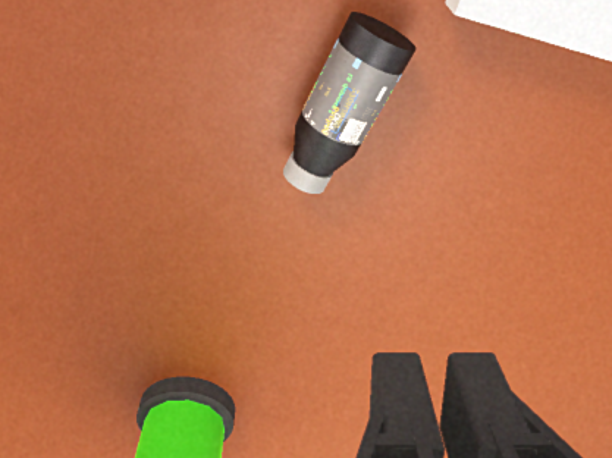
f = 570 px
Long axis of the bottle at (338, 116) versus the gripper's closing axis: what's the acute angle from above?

~64 deg

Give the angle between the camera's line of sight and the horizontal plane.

~55 deg

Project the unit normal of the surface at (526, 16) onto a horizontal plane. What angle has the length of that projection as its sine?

~0 deg

